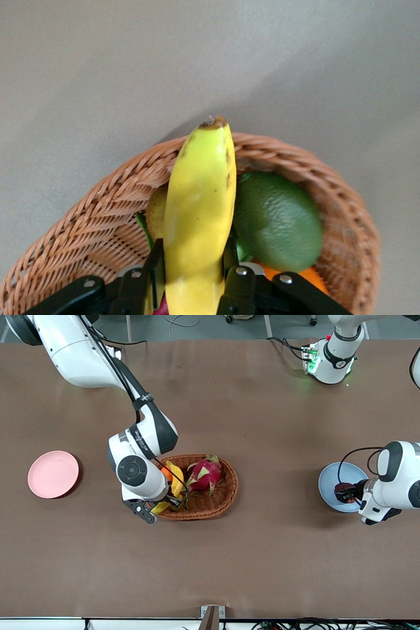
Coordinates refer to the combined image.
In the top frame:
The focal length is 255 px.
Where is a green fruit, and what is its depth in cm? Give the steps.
Location: (279, 219)
Edge pixels: (273, 267), (284, 178)
Size in the image = √((284 − 273)² + (267 − 178)²) = 90 px
True size ≈ 6.6 cm
Depth = focal length × true size ÷ size in the image = 255 × 6.6 ÷ 90 = 18.7 cm
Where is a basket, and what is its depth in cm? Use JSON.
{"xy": [86, 224], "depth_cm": 18.8}
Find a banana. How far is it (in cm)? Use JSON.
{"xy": [197, 210], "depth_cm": 13.1}
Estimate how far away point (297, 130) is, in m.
0.233
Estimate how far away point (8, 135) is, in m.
0.234
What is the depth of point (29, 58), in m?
0.219
